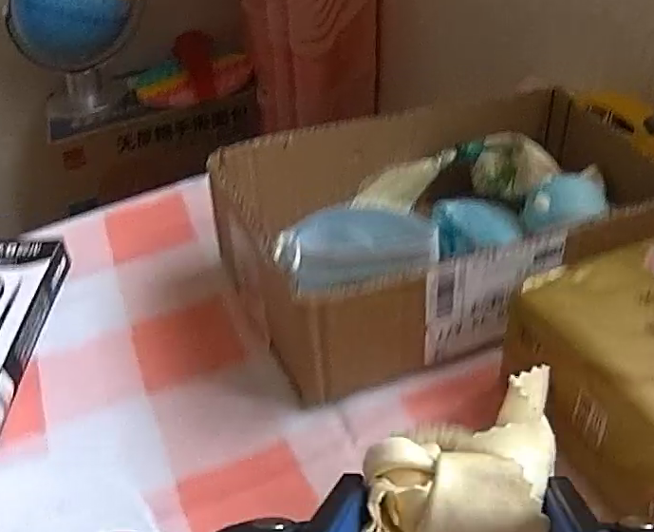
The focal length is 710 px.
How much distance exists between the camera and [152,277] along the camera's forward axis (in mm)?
418

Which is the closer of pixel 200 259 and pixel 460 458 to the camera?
pixel 460 458

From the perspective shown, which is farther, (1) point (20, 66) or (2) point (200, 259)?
(1) point (20, 66)

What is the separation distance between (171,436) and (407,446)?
0.688 ft

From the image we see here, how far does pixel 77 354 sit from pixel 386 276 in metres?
0.187

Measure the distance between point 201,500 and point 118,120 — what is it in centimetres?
85.0

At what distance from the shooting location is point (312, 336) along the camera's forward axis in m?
0.295

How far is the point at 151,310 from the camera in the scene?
15.53 inches

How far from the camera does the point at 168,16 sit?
1.198 m

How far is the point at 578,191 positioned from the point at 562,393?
0.126 m

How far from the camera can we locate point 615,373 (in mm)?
251

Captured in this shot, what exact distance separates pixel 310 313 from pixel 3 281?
219 mm

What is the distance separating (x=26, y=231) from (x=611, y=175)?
1.175m

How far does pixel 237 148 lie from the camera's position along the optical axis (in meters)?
0.383

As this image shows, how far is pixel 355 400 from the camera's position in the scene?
1.081ft

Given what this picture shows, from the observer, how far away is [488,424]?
1.023 feet

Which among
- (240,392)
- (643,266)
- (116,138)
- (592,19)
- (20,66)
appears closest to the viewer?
(643,266)

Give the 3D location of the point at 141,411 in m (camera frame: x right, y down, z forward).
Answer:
(-0.093, 0.069, 0.337)

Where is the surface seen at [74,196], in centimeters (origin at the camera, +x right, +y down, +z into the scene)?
(-39.7, -11.2, 105.7)

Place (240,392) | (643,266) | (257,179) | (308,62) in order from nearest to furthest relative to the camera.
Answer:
(643,266)
(240,392)
(257,179)
(308,62)

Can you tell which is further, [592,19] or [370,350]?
[592,19]

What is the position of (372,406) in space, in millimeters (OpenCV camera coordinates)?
(21, 65, 326)

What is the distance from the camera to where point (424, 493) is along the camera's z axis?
13.1 cm
